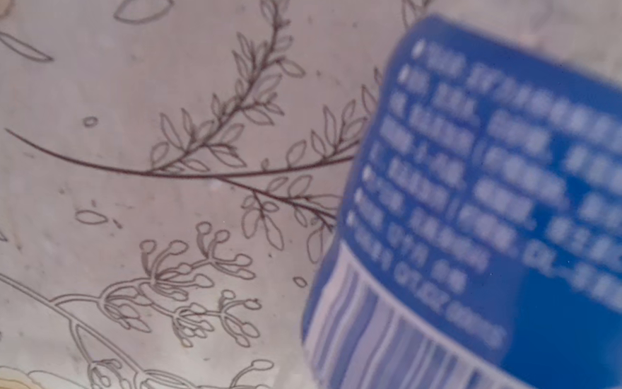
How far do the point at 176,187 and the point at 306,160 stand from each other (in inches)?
1.15

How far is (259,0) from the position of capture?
0.322ft

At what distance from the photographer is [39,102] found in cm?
10.9

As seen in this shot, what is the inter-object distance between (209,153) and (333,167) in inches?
1.03

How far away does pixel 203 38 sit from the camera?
3.99 inches

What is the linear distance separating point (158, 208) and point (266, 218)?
0.024 meters

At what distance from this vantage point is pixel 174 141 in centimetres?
10.7

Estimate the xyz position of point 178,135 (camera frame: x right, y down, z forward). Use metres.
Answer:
(-0.027, -0.010, 0.107)

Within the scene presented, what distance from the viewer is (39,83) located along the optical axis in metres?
0.109

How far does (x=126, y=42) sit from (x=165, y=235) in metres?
0.037

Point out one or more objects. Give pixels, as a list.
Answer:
- blue label (560, 286)

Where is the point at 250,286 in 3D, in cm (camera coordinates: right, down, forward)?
(-1.4, 2.1, 11.3)

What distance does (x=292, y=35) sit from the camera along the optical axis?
0.324ft

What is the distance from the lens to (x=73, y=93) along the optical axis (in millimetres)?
108

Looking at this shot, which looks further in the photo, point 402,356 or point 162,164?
point 162,164

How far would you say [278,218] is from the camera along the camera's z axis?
0.108 m
